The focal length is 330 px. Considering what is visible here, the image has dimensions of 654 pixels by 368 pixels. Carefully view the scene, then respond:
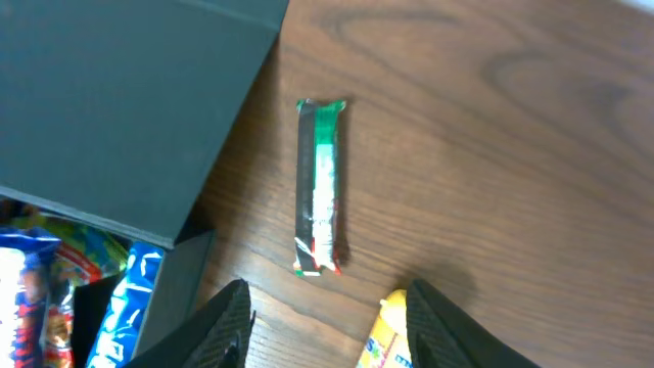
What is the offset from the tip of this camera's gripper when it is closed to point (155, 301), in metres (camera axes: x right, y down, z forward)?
(-0.099, 0.035, 0.099)

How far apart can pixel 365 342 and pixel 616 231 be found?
22.1cm

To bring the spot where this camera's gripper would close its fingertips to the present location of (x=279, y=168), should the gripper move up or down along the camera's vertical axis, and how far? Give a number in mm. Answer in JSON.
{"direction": "up", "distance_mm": 46}

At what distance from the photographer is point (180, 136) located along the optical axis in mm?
215

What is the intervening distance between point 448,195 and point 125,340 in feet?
0.842

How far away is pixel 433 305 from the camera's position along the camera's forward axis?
0.253 ft

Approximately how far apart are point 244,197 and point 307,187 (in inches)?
2.19

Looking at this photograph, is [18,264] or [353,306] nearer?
[18,264]

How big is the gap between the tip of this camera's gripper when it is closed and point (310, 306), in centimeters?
18.3

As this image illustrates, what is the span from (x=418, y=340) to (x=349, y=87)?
0.215m

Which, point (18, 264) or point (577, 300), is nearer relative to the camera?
point (18, 264)

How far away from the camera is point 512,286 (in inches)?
10.44

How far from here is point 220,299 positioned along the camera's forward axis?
0.262ft

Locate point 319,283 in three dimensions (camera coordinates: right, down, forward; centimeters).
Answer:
(-0.4, 8.1, 26.6)

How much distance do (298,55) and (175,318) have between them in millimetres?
218

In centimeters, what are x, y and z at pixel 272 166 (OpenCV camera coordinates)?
(-4.1, -1.3, 26.4)

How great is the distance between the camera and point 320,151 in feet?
0.796

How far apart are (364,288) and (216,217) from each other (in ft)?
0.432

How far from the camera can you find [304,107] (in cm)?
25.4

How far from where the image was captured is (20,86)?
216 millimetres

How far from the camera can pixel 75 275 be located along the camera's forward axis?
0.225m

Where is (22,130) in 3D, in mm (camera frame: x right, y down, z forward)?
(-187, -32, 204)

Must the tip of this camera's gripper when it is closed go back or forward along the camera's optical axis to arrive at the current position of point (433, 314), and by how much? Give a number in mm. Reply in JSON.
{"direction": "back", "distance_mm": 22}

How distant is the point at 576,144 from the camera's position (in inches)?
10.35
